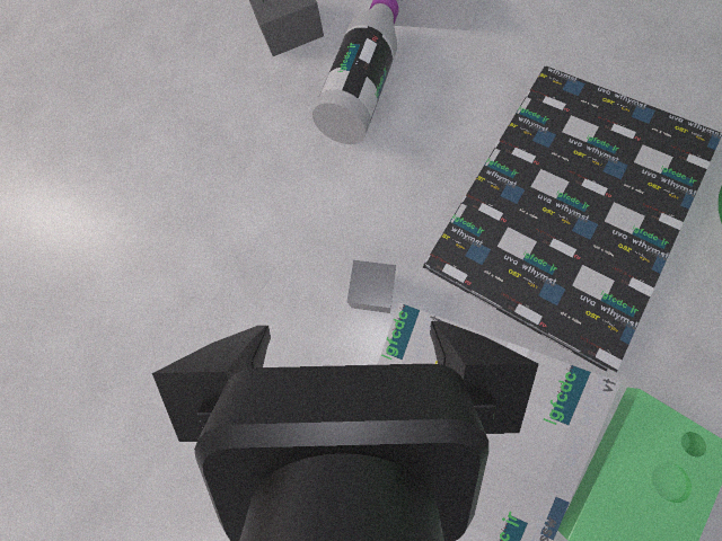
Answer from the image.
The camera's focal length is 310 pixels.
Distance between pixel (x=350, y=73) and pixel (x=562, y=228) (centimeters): 23 centimeters
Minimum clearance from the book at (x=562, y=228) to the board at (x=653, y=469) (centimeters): 2 centimeters
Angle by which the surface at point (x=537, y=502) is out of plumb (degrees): 72 deg
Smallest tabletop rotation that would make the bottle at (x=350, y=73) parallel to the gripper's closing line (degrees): 71 deg
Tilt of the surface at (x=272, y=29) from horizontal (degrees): 90 deg
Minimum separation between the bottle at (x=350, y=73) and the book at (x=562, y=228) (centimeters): 11 centimeters
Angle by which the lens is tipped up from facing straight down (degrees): 16 deg
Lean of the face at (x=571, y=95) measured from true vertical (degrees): 90 deg
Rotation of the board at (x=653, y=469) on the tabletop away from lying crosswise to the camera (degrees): 55 deg
